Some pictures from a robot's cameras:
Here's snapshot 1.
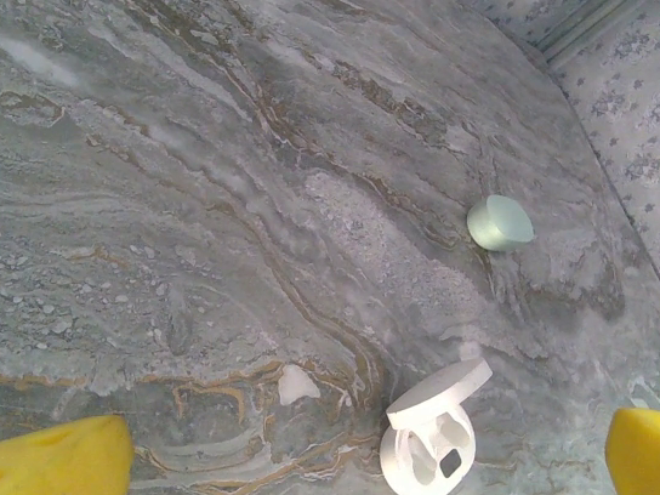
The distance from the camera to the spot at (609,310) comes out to 45.6 cm.
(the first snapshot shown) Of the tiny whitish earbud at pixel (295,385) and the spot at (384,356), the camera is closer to the tiny whitish earbud at pixel (295,385).
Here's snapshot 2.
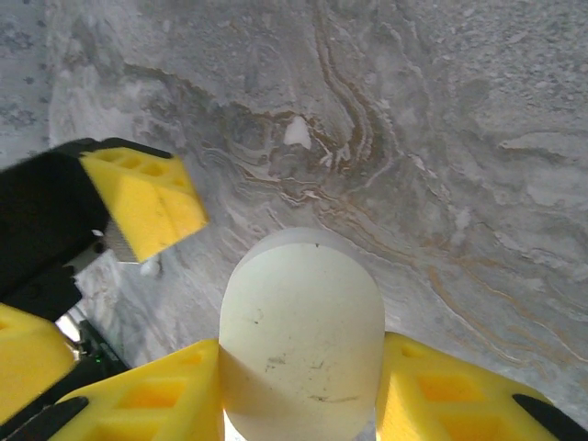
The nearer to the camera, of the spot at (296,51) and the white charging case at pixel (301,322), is the white charging case at pixel (301,322).
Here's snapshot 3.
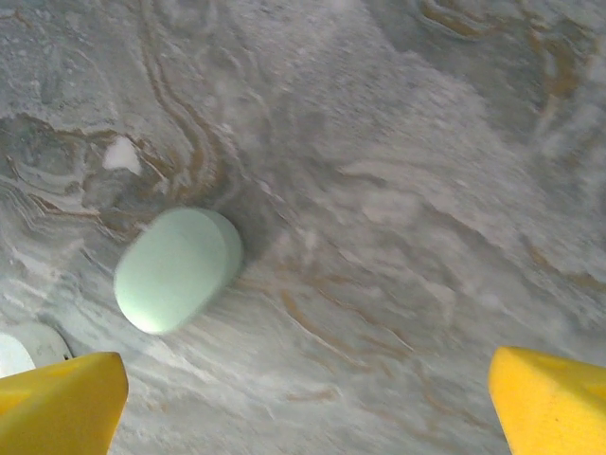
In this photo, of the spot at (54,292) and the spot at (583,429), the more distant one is the spot at (54,292).
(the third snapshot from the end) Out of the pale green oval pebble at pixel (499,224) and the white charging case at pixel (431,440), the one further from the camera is the pale green oval pebble.
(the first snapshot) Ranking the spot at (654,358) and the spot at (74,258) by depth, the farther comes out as the spot at (654,358).
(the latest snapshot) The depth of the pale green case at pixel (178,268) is 15.5 cm.
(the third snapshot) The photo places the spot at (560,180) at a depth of 14.6 cm.
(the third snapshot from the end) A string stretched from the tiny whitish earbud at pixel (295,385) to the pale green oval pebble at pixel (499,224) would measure 20.6 cm.
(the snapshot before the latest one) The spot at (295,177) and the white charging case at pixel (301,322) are 14.3 cm apart.
